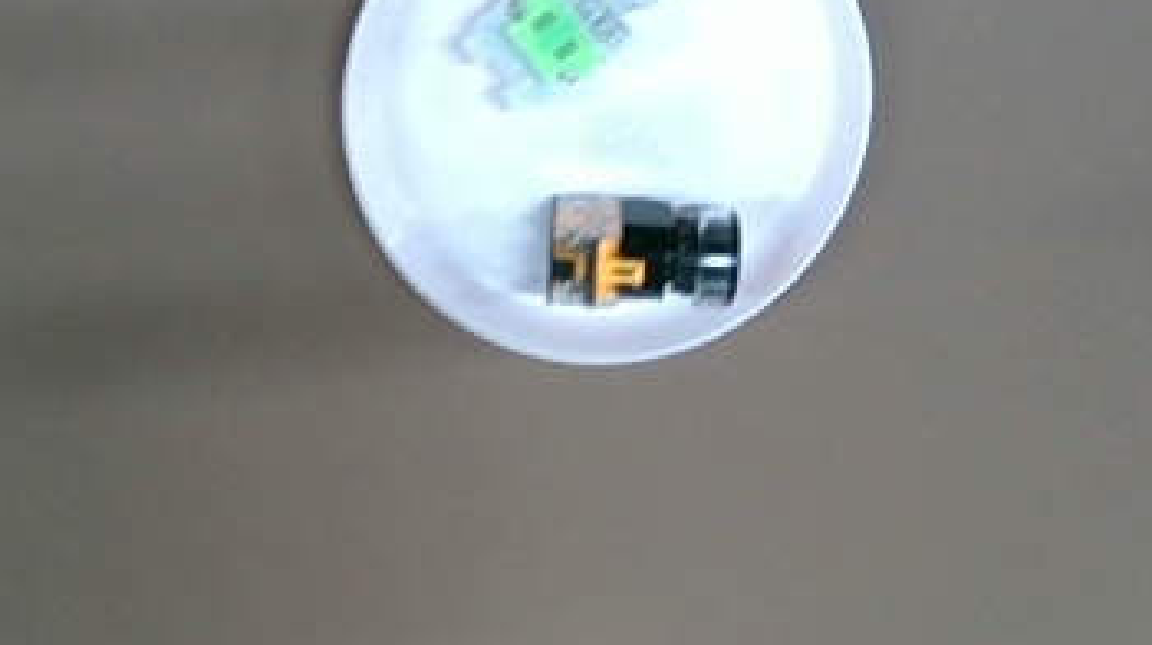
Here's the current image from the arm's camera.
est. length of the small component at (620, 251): 6.5 cm.
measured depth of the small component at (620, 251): 43.8 cm.
